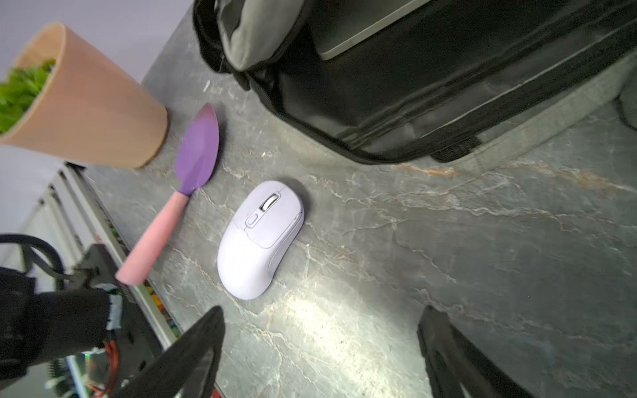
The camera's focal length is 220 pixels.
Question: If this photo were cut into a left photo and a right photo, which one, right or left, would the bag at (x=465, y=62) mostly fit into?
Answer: Right.

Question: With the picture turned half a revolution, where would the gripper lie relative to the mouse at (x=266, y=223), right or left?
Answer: Left.

